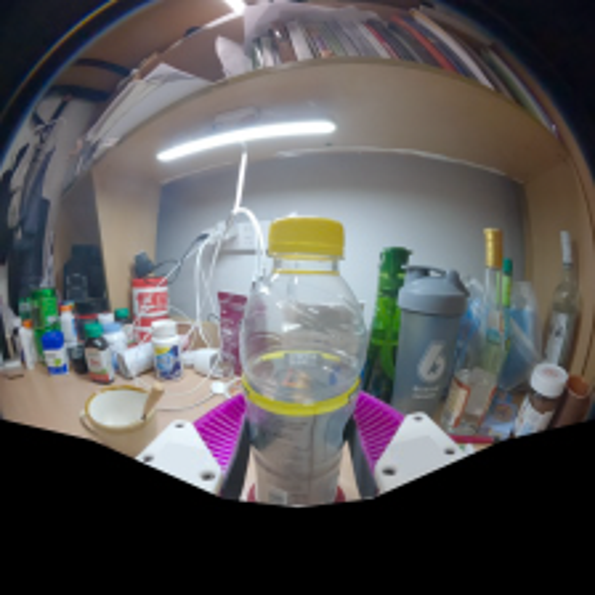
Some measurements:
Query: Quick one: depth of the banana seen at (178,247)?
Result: I can't answer that: there isn't a banana in the photo.
Query: Tell me whether pixel (468,203) is closer to the camera than pixel (484,293). True or false?
Result: False
Query: Depth estimate for the bottle seen at (301,359), please.
Result: Roughly 8.2 cm
Query: Looking at this photo, what's the depth of pixel (139,359)?
Result: Roughly 36.1 cm
